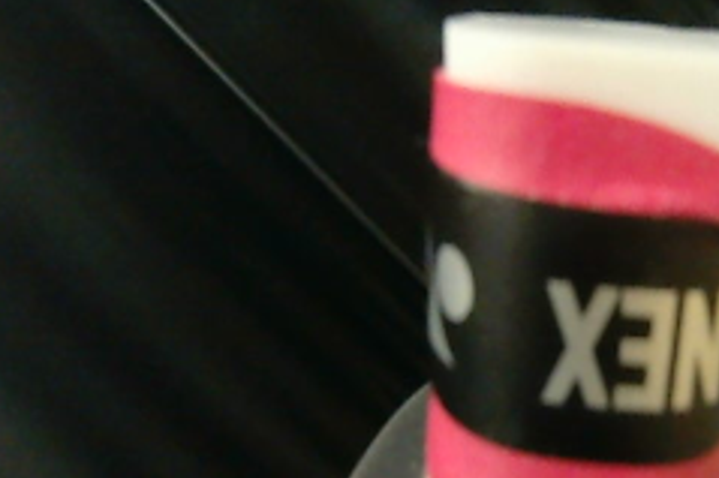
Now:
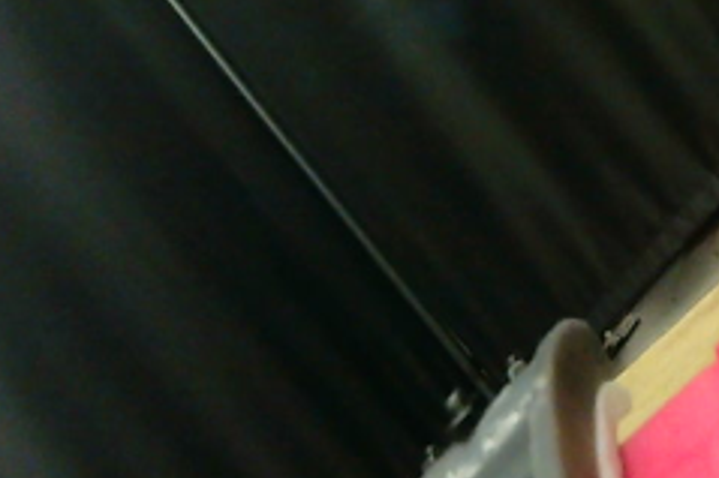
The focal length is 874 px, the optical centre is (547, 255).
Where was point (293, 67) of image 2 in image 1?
[244, 4]
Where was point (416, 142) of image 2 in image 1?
[375, 69]
